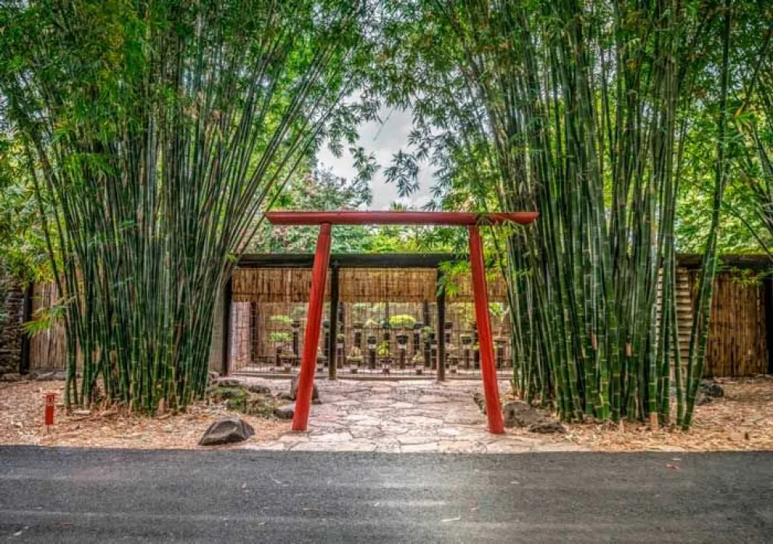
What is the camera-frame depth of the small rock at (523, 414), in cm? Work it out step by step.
Edge pixels: (503, 413), (542, 414)
Actual size across the view ≈ 26.9 cm
Size in pixels = sqrt((542 - 503)^2 + (414 - 413)^2) = 39 px
Focal length ≈ 460 px
Depth = focal length * actual size / size in pixels = 460 * 26.9 / 39 = 317.3 cm
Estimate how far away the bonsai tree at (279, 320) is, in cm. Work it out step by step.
Edge pixels: (269, 318), (292, 320)
Actual size across the view ≈ 31.1 cm
Size in pixels = sqrt((292 - 269)^2 + (320 - 318)^2) = 23 px
Depth = focal length * actual size / size in pixels = 460 * 31.1 / 23 = 622.0 cm
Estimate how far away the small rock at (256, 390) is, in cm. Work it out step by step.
Edge pixels: (246, 387), (270, 390)
Actual size across the view ≈ 24.2 cm
Size in pixels = sqrt((270 - 246)^2 + (390 - 387)^2) = 24 px
Depth = focal length * actual size / size in pixels = 460 * 24.2 / 24 = 463.8 cm
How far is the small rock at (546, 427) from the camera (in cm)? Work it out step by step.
Edge pixels: (527, 428), (565, 428)
Actual size across the view ≈ 23.8 cm
Size in pixels = 565 - 527 = 38 px
Depth = focal length * actual size / size in pixels = 460 * 23.8 / 38 = 288.1 cm
